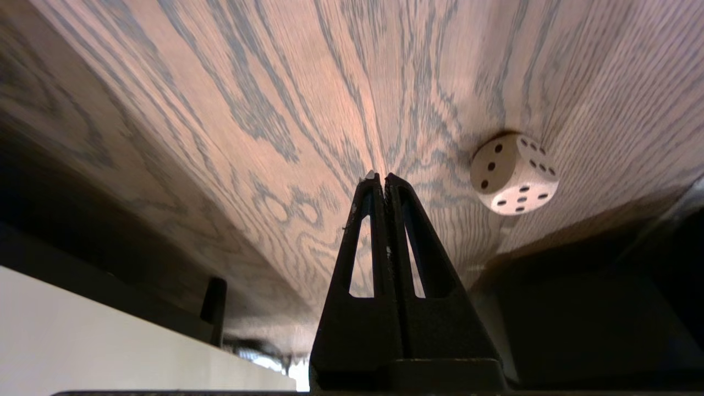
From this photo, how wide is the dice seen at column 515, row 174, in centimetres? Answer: approx. 6.0 centimetres
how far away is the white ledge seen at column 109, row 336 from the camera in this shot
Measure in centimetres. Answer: approx. 25.4 centimetres
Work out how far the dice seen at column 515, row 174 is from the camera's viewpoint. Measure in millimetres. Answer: approx. 259 millimetres
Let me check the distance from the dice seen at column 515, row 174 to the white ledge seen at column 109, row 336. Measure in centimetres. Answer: approx. 31.3 centimetres
